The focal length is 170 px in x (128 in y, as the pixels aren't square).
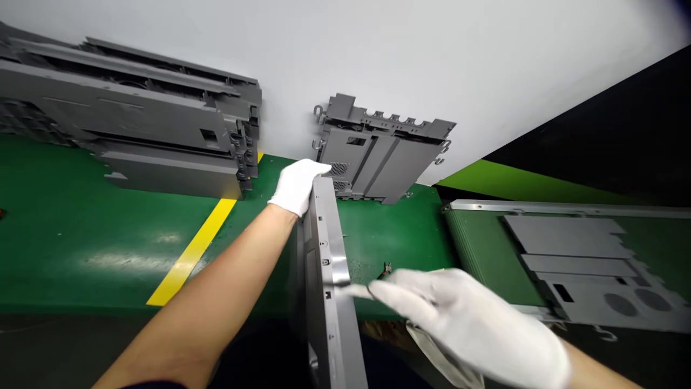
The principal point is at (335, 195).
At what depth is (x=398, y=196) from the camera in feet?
2.415

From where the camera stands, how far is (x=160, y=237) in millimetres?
508

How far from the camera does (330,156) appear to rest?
0.497 metres

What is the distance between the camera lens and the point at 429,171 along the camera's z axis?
88.6 cm

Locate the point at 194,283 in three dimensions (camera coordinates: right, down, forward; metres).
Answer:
(-0.159, 0.132, 0.194)

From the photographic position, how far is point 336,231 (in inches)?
9.24

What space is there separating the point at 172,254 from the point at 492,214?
1121 millimetres

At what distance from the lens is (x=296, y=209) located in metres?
0.280

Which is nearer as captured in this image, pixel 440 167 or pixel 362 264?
pixel 362 264

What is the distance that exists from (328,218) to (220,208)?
0.512 m

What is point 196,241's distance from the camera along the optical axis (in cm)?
51.0

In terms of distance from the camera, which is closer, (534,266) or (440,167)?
(534,266)

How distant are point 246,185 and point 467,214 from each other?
0.887m

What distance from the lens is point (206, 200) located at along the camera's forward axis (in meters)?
0.598

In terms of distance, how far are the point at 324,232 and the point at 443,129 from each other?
0.575 m

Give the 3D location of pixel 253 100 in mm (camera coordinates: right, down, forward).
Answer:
(-229, -351, 479)

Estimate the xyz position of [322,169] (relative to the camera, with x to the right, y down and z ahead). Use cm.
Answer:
(-2.2, -5.9, 29.3)

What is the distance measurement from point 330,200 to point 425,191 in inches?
31.74

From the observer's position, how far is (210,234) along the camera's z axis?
1.726 ft

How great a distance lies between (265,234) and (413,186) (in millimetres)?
867
